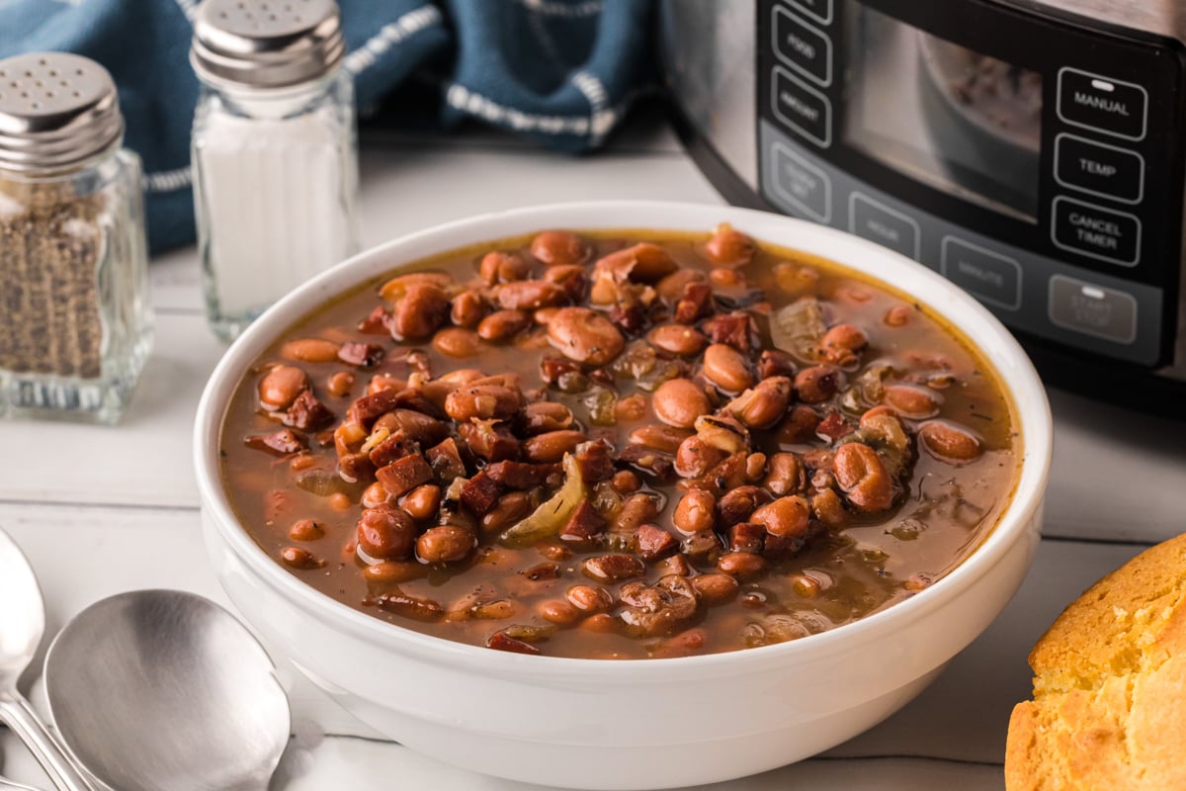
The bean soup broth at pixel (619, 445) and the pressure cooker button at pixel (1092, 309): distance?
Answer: Approximately 119 mm.
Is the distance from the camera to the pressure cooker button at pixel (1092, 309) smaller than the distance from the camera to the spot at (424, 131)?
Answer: Yes.
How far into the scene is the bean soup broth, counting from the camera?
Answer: Approximately 511 mm.
